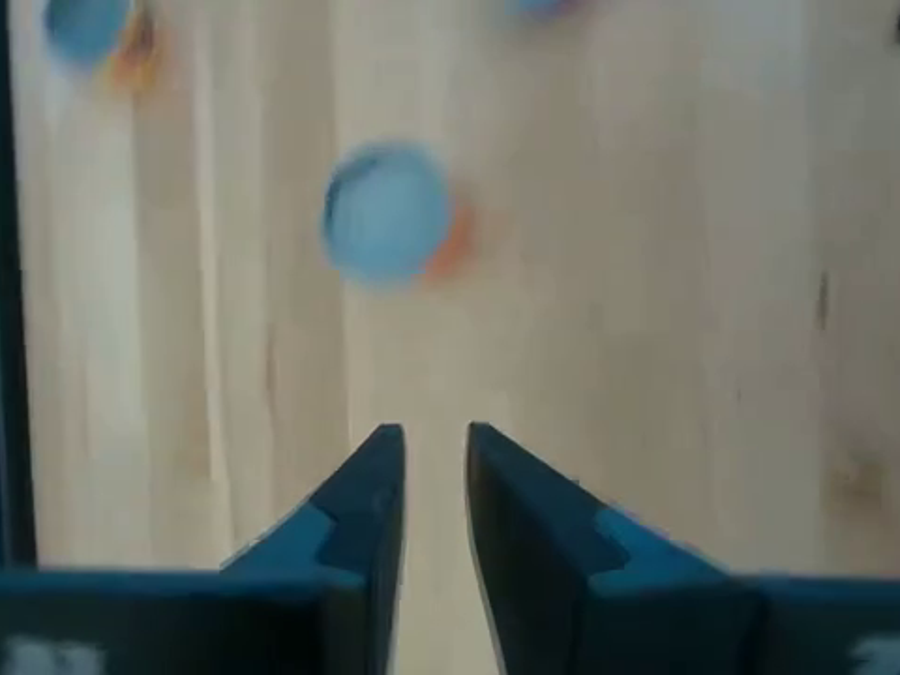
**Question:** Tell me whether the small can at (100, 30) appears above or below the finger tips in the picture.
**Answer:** Above.

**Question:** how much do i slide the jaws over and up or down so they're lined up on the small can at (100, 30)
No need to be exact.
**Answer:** Left 0.18 m; up 0.11 m.

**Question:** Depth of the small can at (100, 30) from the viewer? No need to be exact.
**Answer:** 0.36 m.

